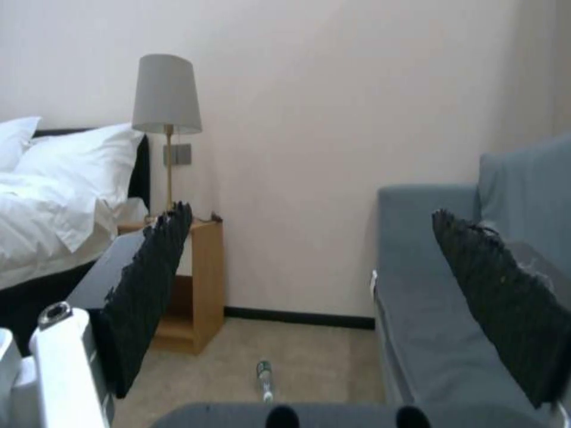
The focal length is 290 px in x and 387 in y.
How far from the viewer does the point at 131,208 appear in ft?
5.124

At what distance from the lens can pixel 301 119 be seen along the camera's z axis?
1562mm

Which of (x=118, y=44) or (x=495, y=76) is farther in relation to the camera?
(x=118, y=44)

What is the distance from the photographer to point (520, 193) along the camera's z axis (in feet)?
3.281

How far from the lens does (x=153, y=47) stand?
1685 mm

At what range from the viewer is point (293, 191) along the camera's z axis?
1.593 metres

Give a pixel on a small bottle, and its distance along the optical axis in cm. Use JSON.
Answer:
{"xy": [264, 379], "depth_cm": 108.9}

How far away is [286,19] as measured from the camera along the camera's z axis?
5.035 feet

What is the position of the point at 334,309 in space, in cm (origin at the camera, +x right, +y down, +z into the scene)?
(26.4, 39.0, 157.8)

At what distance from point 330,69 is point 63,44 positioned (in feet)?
5.368

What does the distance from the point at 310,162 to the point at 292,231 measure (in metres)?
0.300

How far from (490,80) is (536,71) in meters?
0.183

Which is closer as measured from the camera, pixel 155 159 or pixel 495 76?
pixel 495 76

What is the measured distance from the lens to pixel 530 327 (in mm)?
77

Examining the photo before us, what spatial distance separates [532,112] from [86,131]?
94.07 inches

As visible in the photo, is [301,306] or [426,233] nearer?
[426,233]

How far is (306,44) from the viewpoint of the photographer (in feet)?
5.005

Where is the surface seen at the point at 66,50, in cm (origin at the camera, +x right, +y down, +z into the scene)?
(-135.0, -75.4, 178.4)
